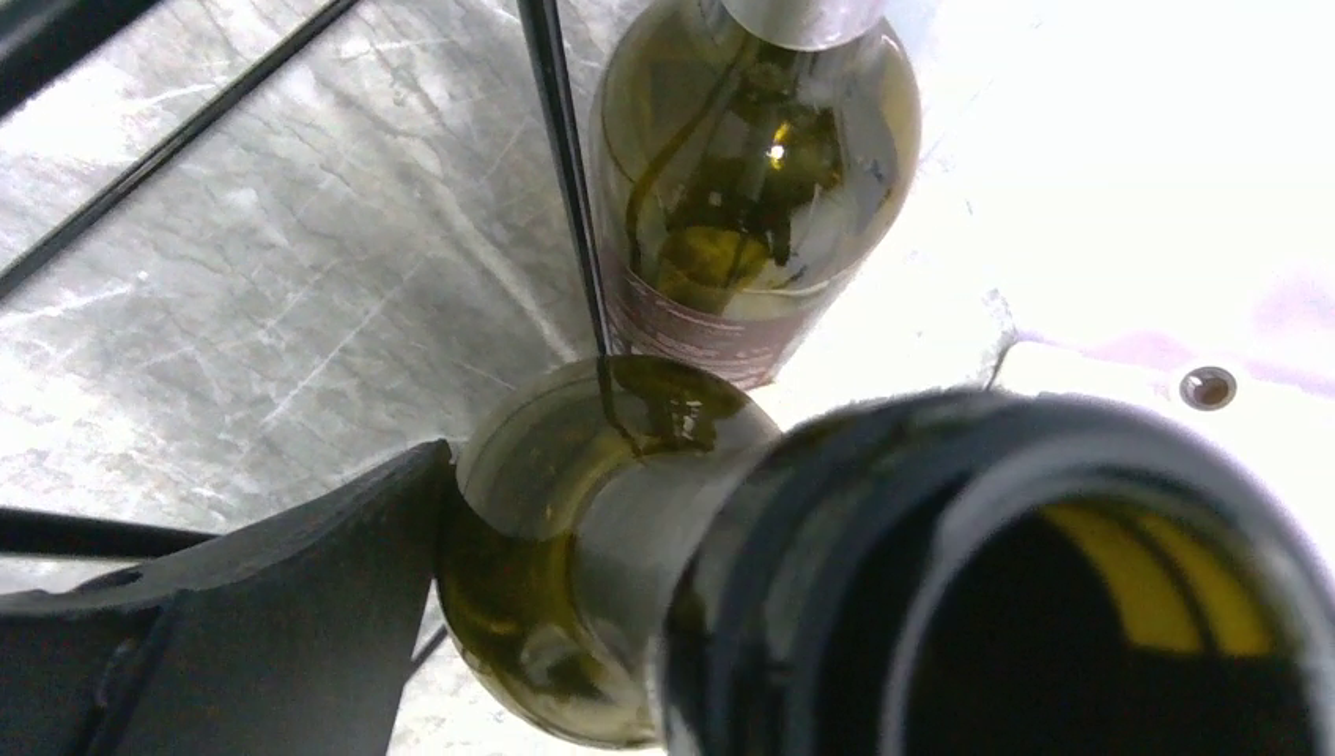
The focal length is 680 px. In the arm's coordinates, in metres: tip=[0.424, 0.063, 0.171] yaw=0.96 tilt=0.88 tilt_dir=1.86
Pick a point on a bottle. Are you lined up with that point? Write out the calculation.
Bottle: pixel (753, 122)
Spot straight below the gripper: (414, 350)
Gap right in the picture ≈ 0.014 m
Gap up in the picture ≈ 0.070 m
Picture right, in the arm's axes = (cos(yaw), sin(yaw)) = (cos(0.96), sin(0.96)) = (0.574, 0.819)
Picture up, in the arm's axes = (-sin(yaw), cos(yaw)) = (-0.819, 0.574)
Move = gap right × picture right + gap up × picture up = 0.014 × (0.574, 0.819) + 0.070 × (-0.819, 0.574) = (-0.049, 0.052) m
New position = tip + move = (0.424, 0.063) + (-0.049, 0.052) = (0.375, 0.115) m
Length of the move = √((-0.049)² + 0.052²) = 0.071 m
Lined up (within 0.02 m)? 0.071 ≥ 0.02, so no
